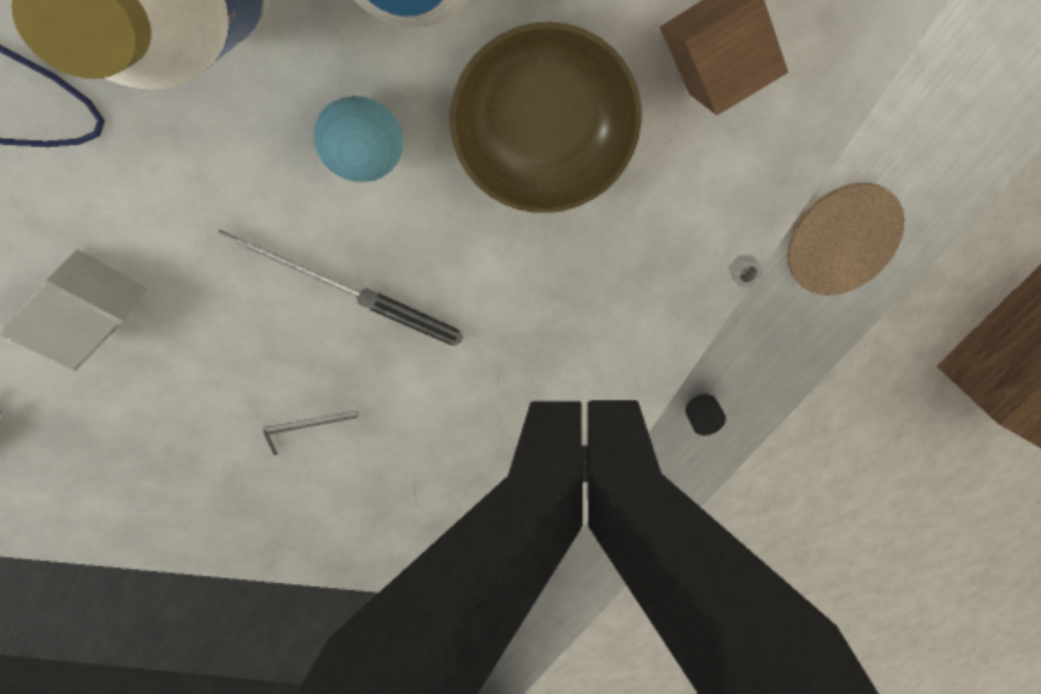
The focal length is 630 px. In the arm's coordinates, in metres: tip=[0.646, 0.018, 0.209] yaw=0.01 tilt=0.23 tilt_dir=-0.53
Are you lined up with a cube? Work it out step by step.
Cube: pixel (725, 48)
Where the gripper would land: (484, 78)
Gap right in the image: about 0.119 m
Gap up in the image: about 0.017 m
Image right, in the arm's axes = (cos(yaw), sin(yaw)) = (cos(0.01), sin(0.01)) = (1.000, 0.010)
Image up, in the arm's axes = (-sin(yaw), cos(yaw)) = (-0.010, 1.000)
Move = gap right * image right + gap up * image up = 0.119 * (1.000, 0.010) + 0.017 * (-0.010, 1.000) = (0.119, 0.018) m
Target = tip + move = (0.646, 0.018) + (0.119, 0.018) = (0.765, 0.036) m
Length of the move = sqrt(0.119^2 + 0.018^2) = 0.120 m
Lined up (within 0.02 m)? 0.120 >= 0.02, so no
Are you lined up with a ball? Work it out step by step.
Ball: pixel (358, 139)
Where the gripper would land: (484, 78)
Gap right in the image: about -0.064 m
Gap up in the image: about -0.018 m
Image right, in the arm's axes = (cos(yaw), sin(yaw)) = (cos(0.01), sin(0.01)) = (1.000, 0.010)
Image up, in the arm's axes = (-sin(yaw), cos(yaw)) = (-0.010, 1.000)
Move = gap right * image right + gap up * image up = -0.064 * (1.000, 0.010) + (-0.018) * (-0.010, 1.000) = (-0.064, -0.019) m
Target = tip + move = (0.646, 0.018) + (-0.064, -0.019) = (0.582, -0.001) m
Length of the move = sqrt((-0.064)^2 + (-0.019)^2) = 0.067 m
Lined up (within 0.02 m)? 0.067 >= 0.02, so no
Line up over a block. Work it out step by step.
Block: pixel (74, 310)
Where the gripper would land: (484, 78)
Gap right in the image: about -0.216 m
Gap up in the image: about -0.100 m
Image right, in the arm's axes = (cos(yaw), sin(yaw)) = (cos(0.01), sin(0.01)) = (1.000, 0.010)
Image up, in the arm's axes = (-sin(yaw), cos(yaw)) = (-0.010, 1.000)
Move = gap right * image right + gap up * image up = -0.216 * (1.000, 0.010) + (-0.100) * (-0.010, 1.000) = (-0.215, -0.102) m
Target = tip + move = (0.646, 0.018) + (-0.215, -0.102) = (0.431, -0.084) m
Length of the move = sqrt((-0.215)^2 + (-0.102)^2) = 0.238 m
Lined up before moving (within 0.02 m)? 0.238 >= 0.02, so no
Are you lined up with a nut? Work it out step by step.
Nut: pixel (741, 265)
Where the gripper would land: (484, 78)
Gap right in the image: about 0.163 m
Gap up in the image: about -0.134 m
Image right, in the arm's axes = (cos(yaw), sin(yaw)) = (cos(0.01), sin(0.01)) = (1.000, 0.010)
Image up, in the arm's axes = (-sin(yaw), cos(yaw)) = (-0.010, 1.000)
Move = gap right * image right + gap up * image up = 0.163 * (1.000, 0.010) + (-0.134) * (-0.010, 1.000) = (0.164, -0.132) m
Target = tip + move = (0.646, 0.018) + (0.164, -0.132) = (0.810, -0.114) m
Length of the move = sqrt(0.164^2 + (-0.132)^2) = 0.211 m
Lined up (within 0.02 m)? 0.211 >= 0.02, so no
